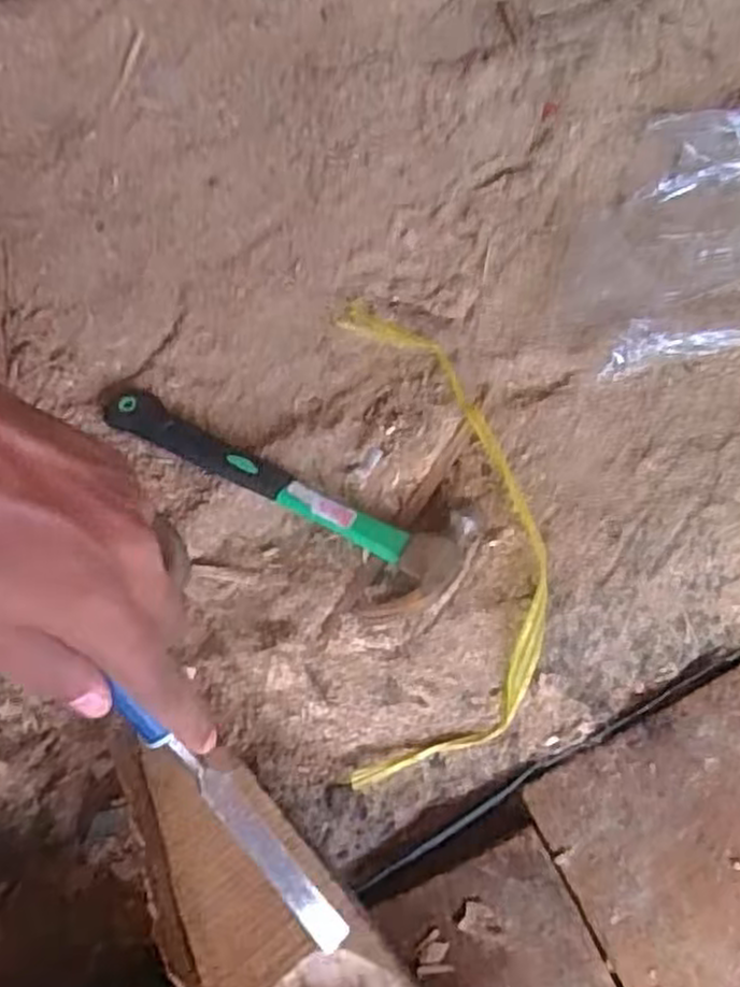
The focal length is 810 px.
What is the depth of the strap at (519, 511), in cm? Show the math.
Endpoints: (363, 304), (375, 785)
Real size ≈ 30.8 cm
Apparent size = √((375 − 363)² + (785 − 304)²) = 481 px
Distance = focal length × real size ÷ apparent size = 810 × 30.8 ÷ 481 = 51.9 cm
